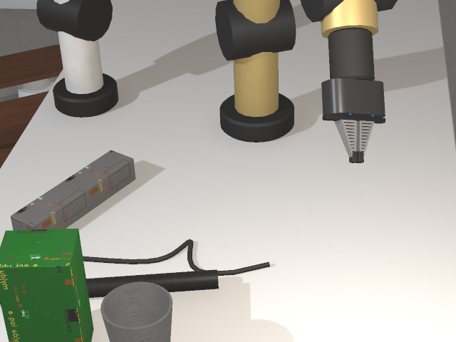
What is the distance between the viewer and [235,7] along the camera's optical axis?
1446mm

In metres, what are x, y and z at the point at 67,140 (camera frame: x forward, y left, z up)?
(1.567, 0.266, 0.051)

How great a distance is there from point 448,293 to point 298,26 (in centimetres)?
84.9

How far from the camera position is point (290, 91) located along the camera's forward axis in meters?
1.681

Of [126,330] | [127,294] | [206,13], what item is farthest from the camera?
[206,13]

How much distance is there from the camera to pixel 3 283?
41.16 inches

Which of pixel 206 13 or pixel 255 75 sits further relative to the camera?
pixel 206 13

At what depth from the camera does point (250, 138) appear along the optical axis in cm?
153.1

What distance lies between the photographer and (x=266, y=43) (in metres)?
1.461

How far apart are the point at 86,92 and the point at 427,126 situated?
57.9 centimetres

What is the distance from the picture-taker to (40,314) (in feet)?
3.508

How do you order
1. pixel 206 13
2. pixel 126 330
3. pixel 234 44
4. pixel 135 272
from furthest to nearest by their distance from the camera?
pixel 206 13
pixel 234 44
pixel 135 272
pixel 126 330

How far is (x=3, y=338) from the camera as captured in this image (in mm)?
1166

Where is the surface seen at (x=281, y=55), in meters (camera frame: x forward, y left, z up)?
(1.804, -0.101, 0.219)

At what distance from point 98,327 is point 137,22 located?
0.932m

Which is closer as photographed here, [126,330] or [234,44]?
[126,330]

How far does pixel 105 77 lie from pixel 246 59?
0.312m

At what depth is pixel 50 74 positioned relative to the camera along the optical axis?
2568mm

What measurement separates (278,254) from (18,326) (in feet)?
1.232

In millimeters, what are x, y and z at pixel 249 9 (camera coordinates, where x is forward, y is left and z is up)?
(1428, -32, 243)

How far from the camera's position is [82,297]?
43.35 inches

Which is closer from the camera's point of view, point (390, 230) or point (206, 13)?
point (390, 230)

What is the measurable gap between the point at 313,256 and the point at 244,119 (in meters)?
0.333
